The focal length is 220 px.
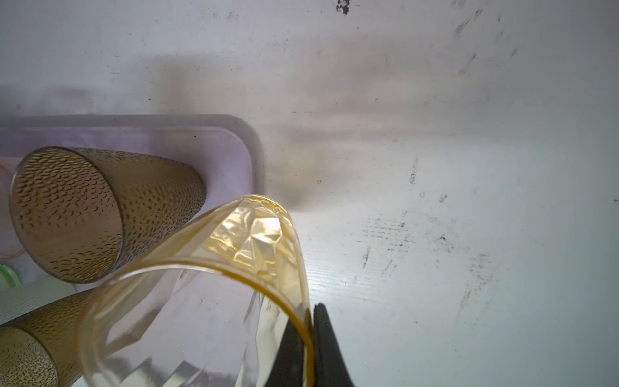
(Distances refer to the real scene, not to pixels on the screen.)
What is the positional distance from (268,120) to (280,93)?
25mm

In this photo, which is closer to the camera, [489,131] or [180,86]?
[489,131]

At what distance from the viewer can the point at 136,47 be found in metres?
0.207

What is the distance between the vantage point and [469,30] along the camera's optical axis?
0.557 feet

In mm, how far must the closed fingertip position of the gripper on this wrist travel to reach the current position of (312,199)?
118

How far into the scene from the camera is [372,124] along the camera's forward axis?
18.9 cm

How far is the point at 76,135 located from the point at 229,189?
6.76 inches

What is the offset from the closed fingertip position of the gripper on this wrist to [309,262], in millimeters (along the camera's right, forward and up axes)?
(2, 120, -16)

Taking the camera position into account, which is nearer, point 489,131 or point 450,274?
point 489,131

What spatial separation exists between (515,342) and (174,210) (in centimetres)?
31.7

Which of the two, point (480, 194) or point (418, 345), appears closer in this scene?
point (480, 194)

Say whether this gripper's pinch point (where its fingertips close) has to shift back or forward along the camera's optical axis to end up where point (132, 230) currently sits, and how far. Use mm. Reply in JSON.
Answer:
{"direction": "forward", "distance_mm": 32}

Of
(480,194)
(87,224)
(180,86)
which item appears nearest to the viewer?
(87,224)

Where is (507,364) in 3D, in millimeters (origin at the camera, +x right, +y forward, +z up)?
(188, 204, -154)

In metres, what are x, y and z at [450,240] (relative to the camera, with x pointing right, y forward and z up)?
(0.127, 0.195, -0.043)

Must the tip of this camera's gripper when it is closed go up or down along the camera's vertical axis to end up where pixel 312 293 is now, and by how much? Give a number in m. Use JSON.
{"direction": "down", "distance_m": 0.048}

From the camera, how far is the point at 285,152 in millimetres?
201

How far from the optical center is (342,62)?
185 millimetres

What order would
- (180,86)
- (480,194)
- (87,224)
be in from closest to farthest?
(87,224), (480,194), (180,86)

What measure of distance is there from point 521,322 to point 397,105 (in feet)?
0.705

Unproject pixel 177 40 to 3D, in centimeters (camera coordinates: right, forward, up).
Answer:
(-12.2, 20.0, 12.9)

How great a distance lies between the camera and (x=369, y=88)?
18.5 centimetres

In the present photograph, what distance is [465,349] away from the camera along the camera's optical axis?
20.8 cm

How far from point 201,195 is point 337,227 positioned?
5.19 inches

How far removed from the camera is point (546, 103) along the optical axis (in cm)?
17.0

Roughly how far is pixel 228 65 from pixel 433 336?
307 millimetres

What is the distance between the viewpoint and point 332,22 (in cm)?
18.2
